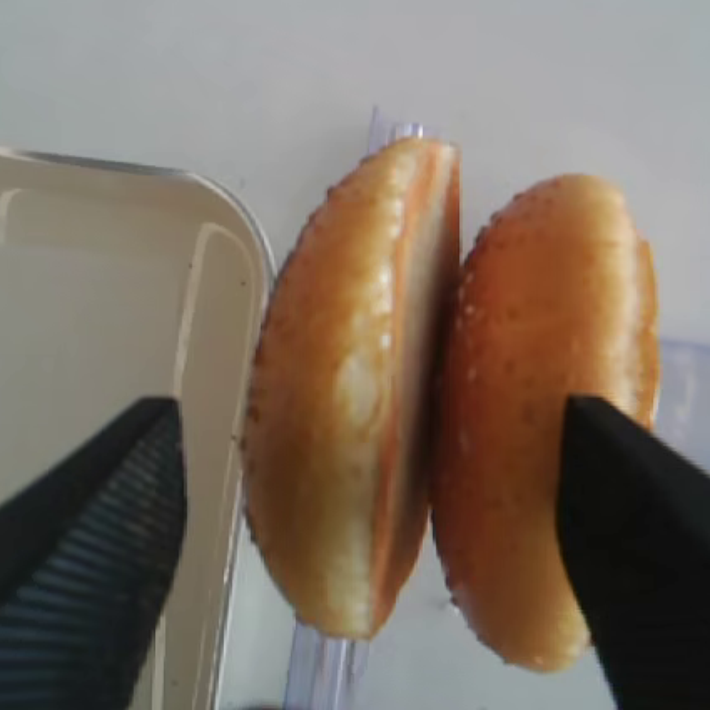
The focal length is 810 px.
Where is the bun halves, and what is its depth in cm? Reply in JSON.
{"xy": [453, 408], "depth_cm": 14.0}
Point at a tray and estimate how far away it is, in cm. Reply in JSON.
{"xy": [19, 344], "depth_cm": 23.8}
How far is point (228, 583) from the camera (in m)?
0.228
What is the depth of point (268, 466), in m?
0.133
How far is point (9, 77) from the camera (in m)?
0.235
